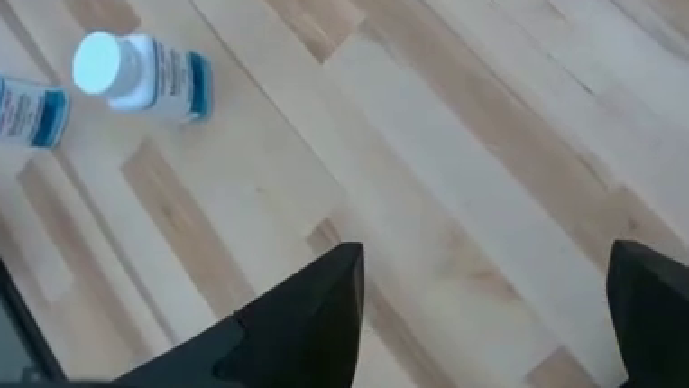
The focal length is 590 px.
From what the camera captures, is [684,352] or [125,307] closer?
[684,352]

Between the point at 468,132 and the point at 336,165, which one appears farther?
the point at 336,165

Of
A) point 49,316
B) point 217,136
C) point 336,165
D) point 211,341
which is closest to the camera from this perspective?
point 211,341

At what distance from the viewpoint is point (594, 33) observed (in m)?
0.318

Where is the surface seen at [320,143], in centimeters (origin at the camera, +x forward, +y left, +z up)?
(40.2, 1.5, 3.4)

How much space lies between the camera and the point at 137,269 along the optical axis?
1.545 feet

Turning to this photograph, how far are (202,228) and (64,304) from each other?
0.148 metres

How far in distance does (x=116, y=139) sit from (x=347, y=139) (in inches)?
8.03

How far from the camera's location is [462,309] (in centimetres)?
34.9

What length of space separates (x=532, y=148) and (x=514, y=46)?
0.212ft

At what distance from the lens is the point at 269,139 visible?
42.1 cm

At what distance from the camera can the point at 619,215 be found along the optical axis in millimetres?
307

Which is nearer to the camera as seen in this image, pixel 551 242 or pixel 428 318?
pixel 551 242

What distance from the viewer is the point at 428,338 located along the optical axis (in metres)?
0.358

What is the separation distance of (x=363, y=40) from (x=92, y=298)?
0.293 meters

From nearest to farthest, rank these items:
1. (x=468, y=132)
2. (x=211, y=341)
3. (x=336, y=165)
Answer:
1. (x=211, y=341)
2. (x=468, y=132)
3. (x=336, y=165)

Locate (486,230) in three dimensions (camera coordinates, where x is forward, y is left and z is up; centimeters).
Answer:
(34.4, -8.6, -2.2)

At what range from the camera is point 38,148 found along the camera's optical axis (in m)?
0.530

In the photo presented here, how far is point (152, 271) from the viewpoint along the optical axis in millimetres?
464

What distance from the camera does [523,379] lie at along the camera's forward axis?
0.329m

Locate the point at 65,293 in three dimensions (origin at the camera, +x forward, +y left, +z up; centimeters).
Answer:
(50.5, 21.7, -7.8)

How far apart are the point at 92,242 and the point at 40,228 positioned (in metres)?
0.060

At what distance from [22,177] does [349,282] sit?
0.519 meters
